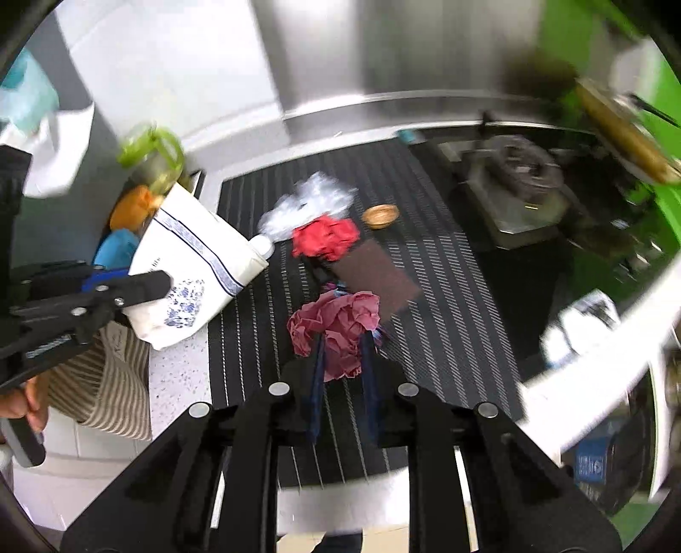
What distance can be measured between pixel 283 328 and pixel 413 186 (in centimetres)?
24.4

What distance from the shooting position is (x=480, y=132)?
36.0cm

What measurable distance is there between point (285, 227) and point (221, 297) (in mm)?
163

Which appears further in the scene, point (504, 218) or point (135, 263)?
point (504, 218)

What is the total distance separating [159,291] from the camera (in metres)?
0.133

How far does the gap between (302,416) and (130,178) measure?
45.1 cm

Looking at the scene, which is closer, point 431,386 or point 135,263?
point 135,263

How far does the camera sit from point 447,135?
14.68 inches

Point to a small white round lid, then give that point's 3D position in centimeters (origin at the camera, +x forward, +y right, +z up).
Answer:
(264,244), at (29.3, -8.8, 3.6)

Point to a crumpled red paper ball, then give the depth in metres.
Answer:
(325, 236), 0.243 metres

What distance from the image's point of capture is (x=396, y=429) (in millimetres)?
61

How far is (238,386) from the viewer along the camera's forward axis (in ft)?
0.761

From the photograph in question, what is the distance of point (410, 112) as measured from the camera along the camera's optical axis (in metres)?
0.390

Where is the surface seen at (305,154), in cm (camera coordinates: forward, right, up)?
(39.4, -5.7, 19.9)

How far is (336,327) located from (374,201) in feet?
0.736

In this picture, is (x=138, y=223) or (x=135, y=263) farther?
(x=138, y=223)

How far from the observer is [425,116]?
1.303ft

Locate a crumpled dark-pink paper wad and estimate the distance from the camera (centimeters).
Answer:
(336,327), 13.9 centimeters

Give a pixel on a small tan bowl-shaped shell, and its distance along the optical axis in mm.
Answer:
(380,215), 293 mm

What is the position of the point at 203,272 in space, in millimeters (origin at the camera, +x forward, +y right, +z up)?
(153, -88, 2)

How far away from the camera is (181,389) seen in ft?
0.768
